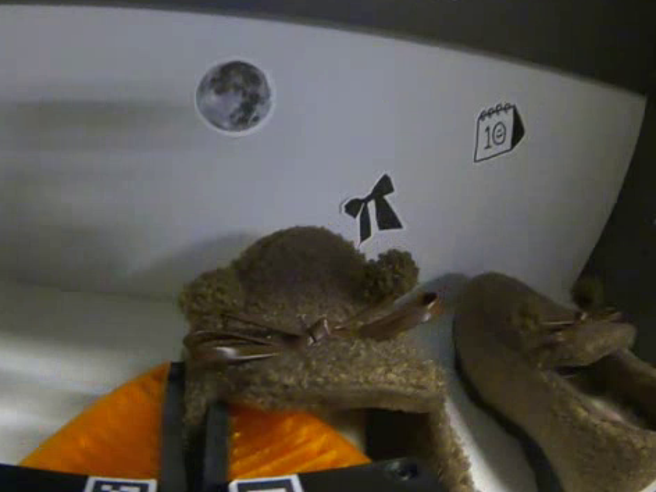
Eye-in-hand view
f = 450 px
Relative to the camera, the surface at (488, 181) sits at a depth of 0.29m.
Relative to the camera, the surface at (211, 7) sits at a depth of 0.19m.
Between the surface at (88, 369) and the surface at (53, 41), the one closer to the camera is the surface at (53, 41).
With the surface at (157, 117) set to zero depth, the surface at (270, 182) sits at 0.04m.
The range from the camera to the surface at (296, 421) is 0.12m.
